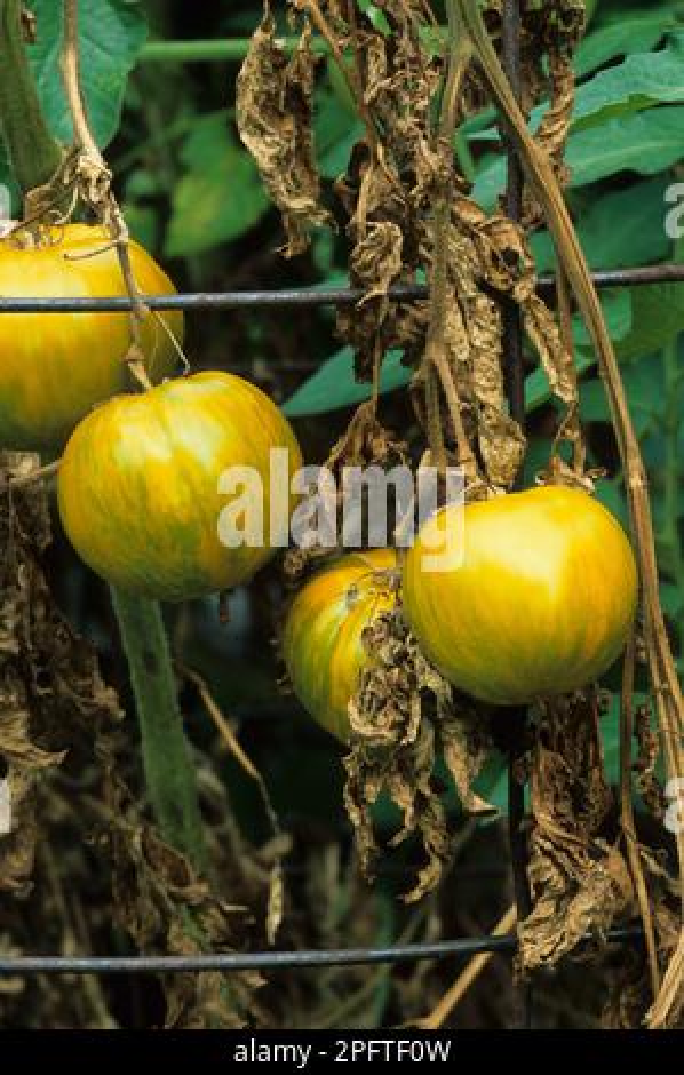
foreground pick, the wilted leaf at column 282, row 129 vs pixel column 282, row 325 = the wilted leaf at column 282, row 129
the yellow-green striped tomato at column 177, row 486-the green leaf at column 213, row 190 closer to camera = the yellow-green striped tomato
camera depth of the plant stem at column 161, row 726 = 1.011 meters
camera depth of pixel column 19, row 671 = 0.874 meters
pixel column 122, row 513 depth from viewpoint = 0.788 meters
